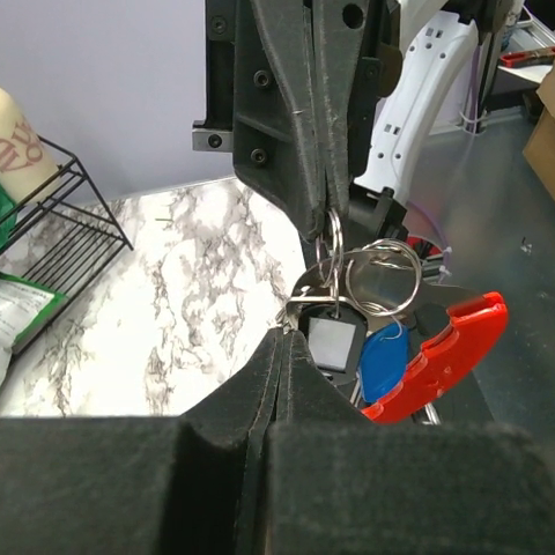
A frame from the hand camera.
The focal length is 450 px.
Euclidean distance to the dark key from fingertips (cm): 2.1
